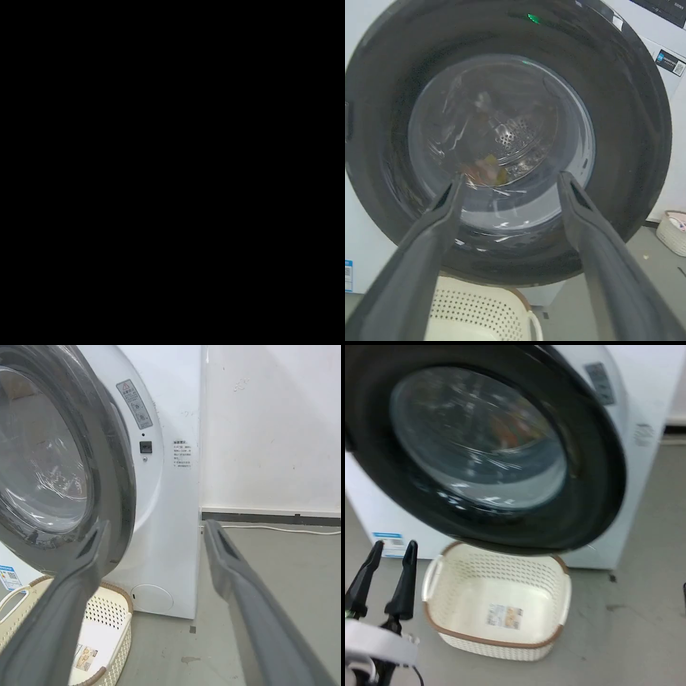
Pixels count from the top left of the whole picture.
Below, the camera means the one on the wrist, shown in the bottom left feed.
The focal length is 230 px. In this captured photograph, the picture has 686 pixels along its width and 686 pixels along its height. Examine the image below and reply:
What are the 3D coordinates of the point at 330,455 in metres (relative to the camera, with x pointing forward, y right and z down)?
(0.883, 0.587, -0.222)

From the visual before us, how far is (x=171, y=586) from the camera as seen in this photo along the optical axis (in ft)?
1.881

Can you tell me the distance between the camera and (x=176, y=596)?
1.934 feet

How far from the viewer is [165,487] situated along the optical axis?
0.436 m

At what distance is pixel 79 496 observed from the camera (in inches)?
20.47

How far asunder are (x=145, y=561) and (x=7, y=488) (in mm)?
370

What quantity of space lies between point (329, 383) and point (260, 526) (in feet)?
1.838

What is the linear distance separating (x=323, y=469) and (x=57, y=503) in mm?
935

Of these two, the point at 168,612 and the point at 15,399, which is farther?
the point at 168,612

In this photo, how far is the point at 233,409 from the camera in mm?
849

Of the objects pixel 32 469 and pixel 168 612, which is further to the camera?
pixel 168 612

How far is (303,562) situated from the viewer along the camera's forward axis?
845 millimetres

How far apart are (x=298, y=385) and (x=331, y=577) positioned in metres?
0.642

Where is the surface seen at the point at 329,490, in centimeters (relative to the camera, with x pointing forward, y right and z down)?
(94.7, 62.1, -10.0)

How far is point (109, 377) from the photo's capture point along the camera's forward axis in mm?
372

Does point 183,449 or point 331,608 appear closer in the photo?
point 183,449

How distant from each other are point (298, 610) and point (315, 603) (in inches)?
2.49

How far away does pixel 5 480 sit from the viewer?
51.0 centimetres

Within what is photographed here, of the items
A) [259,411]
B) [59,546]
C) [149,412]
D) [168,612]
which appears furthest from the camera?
[259,411]

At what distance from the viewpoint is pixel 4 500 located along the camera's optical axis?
0.502 m

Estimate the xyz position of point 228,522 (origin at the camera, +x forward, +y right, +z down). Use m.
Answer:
(1.070, 0.259, 0.031)

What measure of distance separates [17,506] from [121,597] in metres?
0.331

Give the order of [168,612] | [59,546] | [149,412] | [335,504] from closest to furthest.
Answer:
[149,412] < [59,546] < [168,612] < [335,504]
